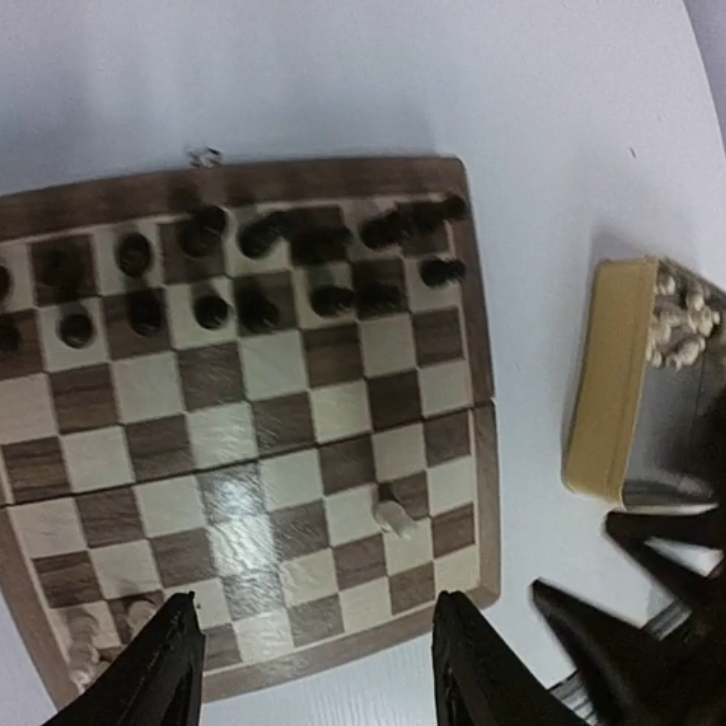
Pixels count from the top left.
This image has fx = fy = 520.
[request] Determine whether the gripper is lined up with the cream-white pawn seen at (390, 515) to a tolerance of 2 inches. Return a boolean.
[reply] false
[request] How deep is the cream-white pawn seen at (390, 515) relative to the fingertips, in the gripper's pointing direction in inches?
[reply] 5.8
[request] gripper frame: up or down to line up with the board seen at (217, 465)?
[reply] down
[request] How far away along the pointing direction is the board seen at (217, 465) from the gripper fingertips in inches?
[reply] 5.2
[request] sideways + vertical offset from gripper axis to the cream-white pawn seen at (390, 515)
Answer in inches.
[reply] right 1.5; down 4.3
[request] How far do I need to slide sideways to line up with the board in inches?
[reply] left 2.0
